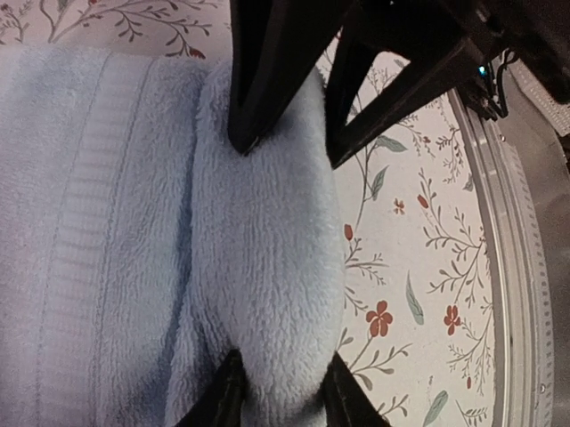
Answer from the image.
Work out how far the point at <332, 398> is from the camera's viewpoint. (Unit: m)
around 0.070 m
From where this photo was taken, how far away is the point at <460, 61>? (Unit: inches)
around 3.3 in
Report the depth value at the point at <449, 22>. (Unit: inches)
around 2.9 in
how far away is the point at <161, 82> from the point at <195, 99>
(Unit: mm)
around 20 mm
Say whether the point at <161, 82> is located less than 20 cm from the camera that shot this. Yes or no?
yes
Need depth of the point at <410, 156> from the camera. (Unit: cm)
around 19.8 cm
